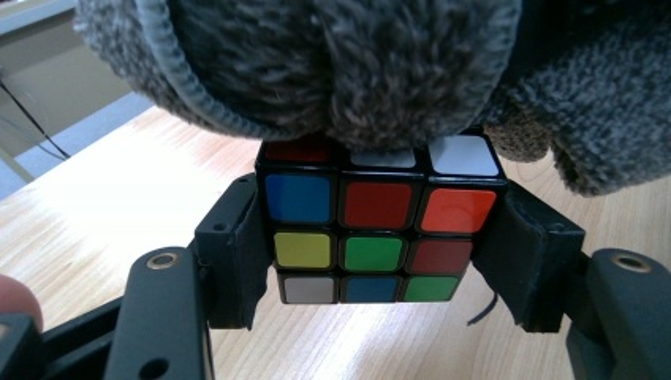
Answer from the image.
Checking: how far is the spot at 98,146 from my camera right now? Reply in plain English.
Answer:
Looks like 42.4 centimetres.
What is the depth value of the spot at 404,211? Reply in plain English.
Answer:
Roughly 8.4 centimetres from the viewpoint.
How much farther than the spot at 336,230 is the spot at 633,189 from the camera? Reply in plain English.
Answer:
My estimate is 13.3 centimetres.
